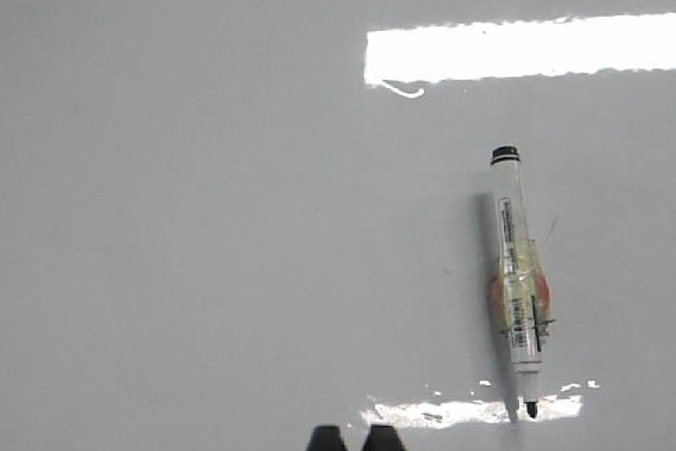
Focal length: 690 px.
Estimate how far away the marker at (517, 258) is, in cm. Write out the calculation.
Physical size ≈ 13.5 cm
Edge pixels: (508, 146), (530, 416)
Size in pixels = √((530 - 508)² + (416 - 146)²) = 271 px
Distance = focal length × physical size / size in pixels = 690 × 13.5 / 271 = 34.4 cm
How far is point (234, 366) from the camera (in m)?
0.34
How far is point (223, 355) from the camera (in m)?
0.34
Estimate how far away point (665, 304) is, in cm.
36.3
